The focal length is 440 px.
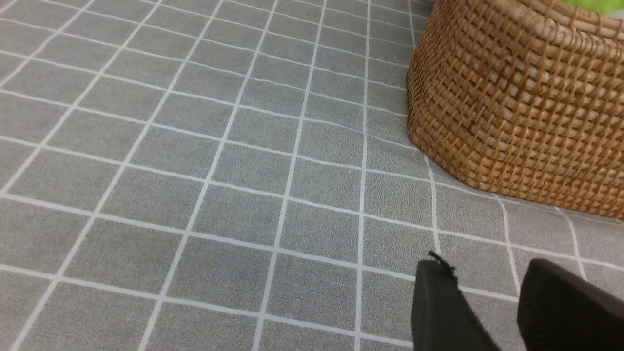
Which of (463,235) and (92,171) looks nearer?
(92,171)

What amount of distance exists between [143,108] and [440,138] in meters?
0.206

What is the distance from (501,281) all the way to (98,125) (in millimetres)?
263

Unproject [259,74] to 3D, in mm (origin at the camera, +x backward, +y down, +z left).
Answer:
(-352, -85, 44)

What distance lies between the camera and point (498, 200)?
1.009 ft

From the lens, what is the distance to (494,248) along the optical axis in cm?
27.6

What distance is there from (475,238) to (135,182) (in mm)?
208

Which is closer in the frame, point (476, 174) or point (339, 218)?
point (339, 218)

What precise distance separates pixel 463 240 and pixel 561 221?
0.084 meters

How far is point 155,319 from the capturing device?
202mm

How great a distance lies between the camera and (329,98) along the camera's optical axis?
35.2 cm

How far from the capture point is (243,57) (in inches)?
14.34

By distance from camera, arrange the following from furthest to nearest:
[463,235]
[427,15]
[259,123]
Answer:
[427,15] → [259,123] → [463,235]

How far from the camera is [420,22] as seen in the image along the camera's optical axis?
48.7 centimetres

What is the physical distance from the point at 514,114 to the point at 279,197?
0.152 metres

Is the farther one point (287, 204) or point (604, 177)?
point (604, 177)

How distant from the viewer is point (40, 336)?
0.611 feet

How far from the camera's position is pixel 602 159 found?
0.937 feet

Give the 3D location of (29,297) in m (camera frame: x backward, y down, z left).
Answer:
(-0.197, 0.052, 0.127)

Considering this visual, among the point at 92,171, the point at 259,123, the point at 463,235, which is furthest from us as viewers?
the point at 259,123

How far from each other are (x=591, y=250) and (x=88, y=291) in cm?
30.1

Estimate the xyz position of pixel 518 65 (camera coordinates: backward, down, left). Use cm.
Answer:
(-25.4, -6.7, -11.7)

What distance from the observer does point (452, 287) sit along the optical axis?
0.316ft
